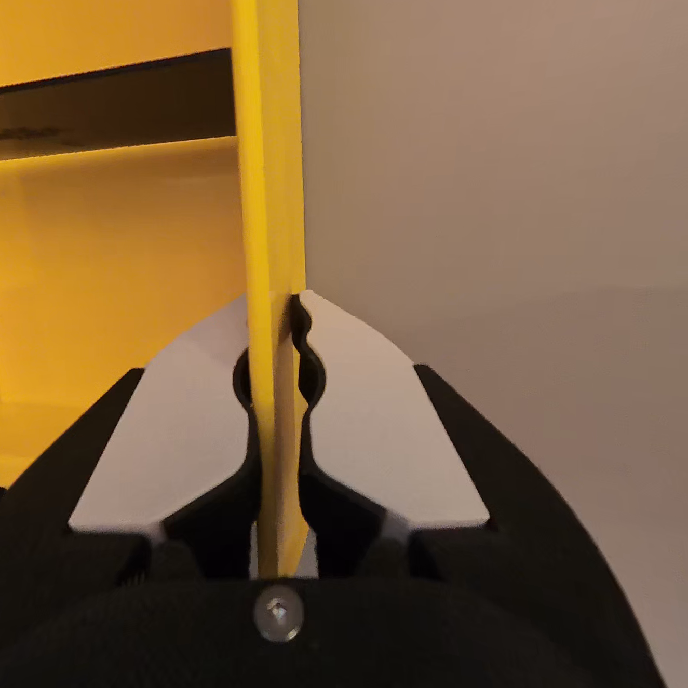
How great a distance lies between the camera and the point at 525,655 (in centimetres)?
5.2

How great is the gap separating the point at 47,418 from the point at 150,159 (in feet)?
0.478

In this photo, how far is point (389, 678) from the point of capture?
4.8 centimetres

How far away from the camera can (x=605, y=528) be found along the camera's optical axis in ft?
0.639

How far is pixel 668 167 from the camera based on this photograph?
158mm

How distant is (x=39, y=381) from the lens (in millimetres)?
209

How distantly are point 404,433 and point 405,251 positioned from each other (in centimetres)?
10.9

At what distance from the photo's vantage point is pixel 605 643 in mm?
59

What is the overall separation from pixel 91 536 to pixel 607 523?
0.201 meters

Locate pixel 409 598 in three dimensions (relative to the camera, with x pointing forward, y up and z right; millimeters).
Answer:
(55, -31, 7)

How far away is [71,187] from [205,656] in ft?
0.674

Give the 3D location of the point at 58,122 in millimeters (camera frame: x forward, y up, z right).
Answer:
(129, 78, -101)

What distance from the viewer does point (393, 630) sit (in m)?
0.052

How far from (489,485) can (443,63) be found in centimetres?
15.2

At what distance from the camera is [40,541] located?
0.188 feet

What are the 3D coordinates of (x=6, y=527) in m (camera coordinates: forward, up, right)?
(0.058, -0.028, -0.051)

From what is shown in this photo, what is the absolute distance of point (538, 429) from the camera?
0.188 meters
